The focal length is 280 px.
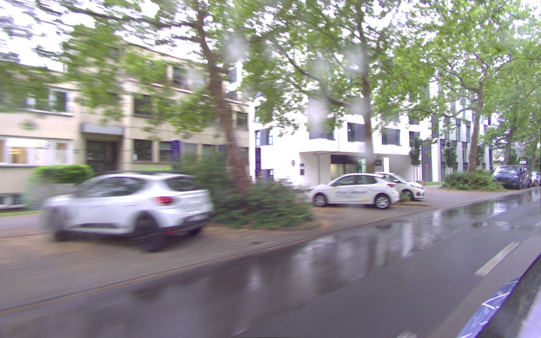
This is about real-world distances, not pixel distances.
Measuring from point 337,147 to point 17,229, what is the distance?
26876 millimetres

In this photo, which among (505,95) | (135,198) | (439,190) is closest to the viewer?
(135,198)

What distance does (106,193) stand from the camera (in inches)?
236

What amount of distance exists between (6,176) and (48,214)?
10987 millimetres

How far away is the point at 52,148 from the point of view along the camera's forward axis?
18927 millimetres

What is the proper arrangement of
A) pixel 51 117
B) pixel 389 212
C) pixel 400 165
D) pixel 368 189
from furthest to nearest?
pixel 400 165, pixel 51 117, pixel 368 189, pixel 389 212

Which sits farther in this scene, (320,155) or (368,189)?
(320,155)

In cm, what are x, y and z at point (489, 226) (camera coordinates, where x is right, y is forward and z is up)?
(611, 768, -159)

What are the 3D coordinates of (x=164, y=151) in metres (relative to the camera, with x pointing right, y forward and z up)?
(-7.70, 20.94, 1.05)

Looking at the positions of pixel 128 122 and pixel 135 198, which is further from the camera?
pixel 128 122

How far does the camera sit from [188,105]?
13.5 metres

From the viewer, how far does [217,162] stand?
32.8 ft

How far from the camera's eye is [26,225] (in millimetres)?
8240

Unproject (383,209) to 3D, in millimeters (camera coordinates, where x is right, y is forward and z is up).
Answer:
(4692, 11307, -1696)

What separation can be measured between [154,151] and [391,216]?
14682 millimetres

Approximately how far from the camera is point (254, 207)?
8.05 m

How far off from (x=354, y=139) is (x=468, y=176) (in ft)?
38.9

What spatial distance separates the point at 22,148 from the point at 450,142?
46.2 m

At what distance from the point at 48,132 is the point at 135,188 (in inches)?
521

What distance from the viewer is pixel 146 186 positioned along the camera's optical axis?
226 inches

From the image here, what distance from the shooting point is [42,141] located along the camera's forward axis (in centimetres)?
1512

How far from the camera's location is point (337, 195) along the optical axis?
39.5 ft

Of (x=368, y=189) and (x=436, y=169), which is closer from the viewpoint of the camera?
(x=368, y=189)
